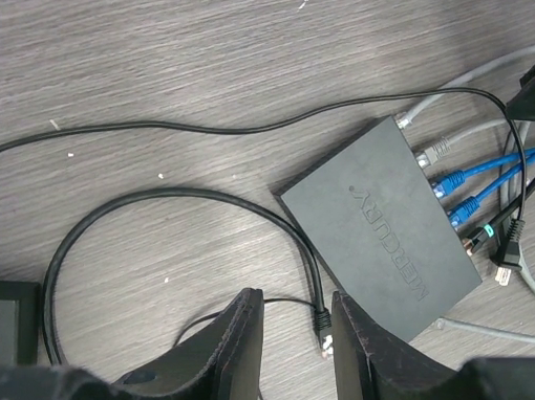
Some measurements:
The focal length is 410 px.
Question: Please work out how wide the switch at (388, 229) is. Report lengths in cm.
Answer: Roughly 10.0 centimetres.

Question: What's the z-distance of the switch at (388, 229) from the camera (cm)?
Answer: Its depth is about 30.7 centimetres.

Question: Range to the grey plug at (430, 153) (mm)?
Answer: About 313 millimetres.

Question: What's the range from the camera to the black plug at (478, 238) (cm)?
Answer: About 34.0 centimetres.

